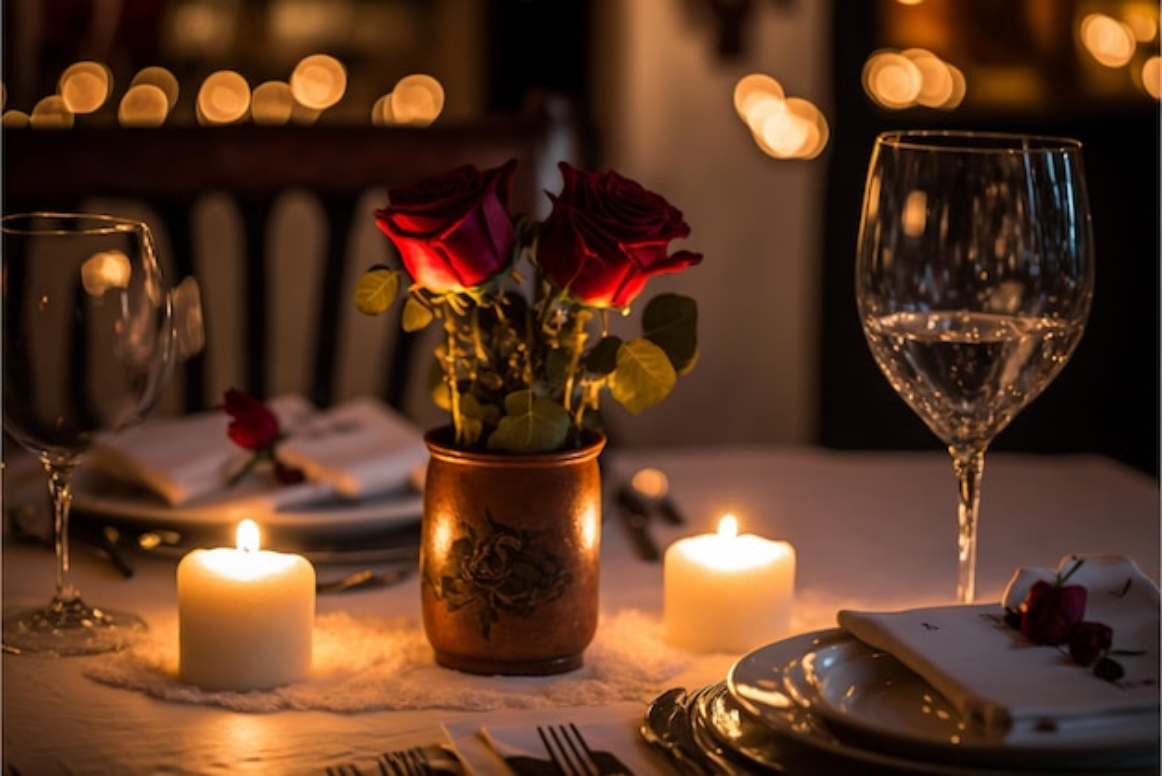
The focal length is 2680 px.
<question>Give an estimate of the overall length of the napkin on plate @ (309, 444). Give it in metres. A rough figure will do.</question>
<answer>It comes to about 0.2 m.</answer>
<question>How wide should I open the fingers to get around the copper vase in metres? A rough figure will do.</question>
<answer>My estimate is 0.1 m.</answer>
<question>With the gripper opened to 0.1 m, will the white pillar candle @ (245, 617) fit between the fingers? Return a boolean.</question>
<answer>true</answer>
<question>Could you tell me how far apart the white pillar candle @ (245, 617) and the wine glass with white wine @ (971, 284) really are in metres? A rough figure will do.</question>
<answer>approx 0.4 m</answer>
